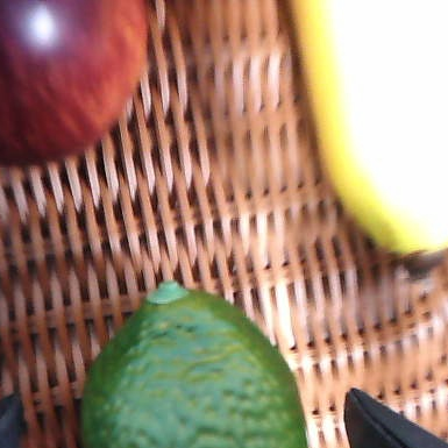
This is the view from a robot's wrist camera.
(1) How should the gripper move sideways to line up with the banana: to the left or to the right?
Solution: Right
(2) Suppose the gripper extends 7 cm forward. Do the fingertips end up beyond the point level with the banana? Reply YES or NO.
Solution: YES
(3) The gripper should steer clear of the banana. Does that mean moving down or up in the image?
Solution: Down
